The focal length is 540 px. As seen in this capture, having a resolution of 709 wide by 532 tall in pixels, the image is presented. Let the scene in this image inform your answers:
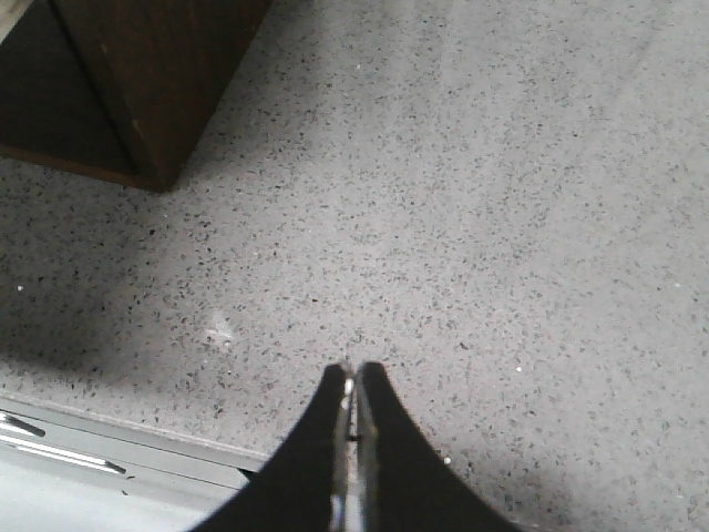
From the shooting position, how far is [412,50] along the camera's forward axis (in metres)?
0.347

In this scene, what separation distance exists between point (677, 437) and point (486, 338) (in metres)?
0.088

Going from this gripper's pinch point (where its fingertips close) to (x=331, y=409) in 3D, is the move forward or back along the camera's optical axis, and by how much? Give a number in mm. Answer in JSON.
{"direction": "back", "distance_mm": 24}

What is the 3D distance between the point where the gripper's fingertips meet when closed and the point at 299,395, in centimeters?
12.7

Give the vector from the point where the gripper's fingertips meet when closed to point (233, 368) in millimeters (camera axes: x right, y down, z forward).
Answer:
(-57, 19, 126)

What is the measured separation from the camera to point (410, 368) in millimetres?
245

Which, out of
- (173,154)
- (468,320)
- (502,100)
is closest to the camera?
(468,320)

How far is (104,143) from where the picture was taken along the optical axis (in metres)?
0.257

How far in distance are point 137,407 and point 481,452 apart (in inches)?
5.79

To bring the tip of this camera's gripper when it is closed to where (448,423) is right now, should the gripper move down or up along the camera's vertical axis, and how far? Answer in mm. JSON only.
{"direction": "down", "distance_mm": 41}

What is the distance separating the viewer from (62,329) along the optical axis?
0.249 meters

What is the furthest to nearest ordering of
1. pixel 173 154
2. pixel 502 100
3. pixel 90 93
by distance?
pixel 502 100 → pixel 173 154 → pixel 90 93

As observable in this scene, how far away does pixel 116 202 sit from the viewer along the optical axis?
0.283 metres

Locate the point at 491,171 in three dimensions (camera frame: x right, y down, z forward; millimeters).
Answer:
(74, -46, 301)

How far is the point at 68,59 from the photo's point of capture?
0.211 metres

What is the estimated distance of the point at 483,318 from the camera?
0.258 metres

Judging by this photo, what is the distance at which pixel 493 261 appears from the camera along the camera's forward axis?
0.273 m

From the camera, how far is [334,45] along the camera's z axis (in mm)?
347

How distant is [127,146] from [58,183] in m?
0.062

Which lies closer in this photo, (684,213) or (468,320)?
(468,320)

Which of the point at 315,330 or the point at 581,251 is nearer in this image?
the point at 315,330

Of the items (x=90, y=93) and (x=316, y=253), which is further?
(x=316, y=253)

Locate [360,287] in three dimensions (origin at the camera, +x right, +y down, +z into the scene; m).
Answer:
(0.001, 0.016, 0.264)

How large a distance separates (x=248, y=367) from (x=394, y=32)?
0.775 ft

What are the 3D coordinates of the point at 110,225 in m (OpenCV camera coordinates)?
(-0.126, -0.014, 0.276)

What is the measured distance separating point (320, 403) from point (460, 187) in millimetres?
218

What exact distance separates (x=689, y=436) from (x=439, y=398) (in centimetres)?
10.8
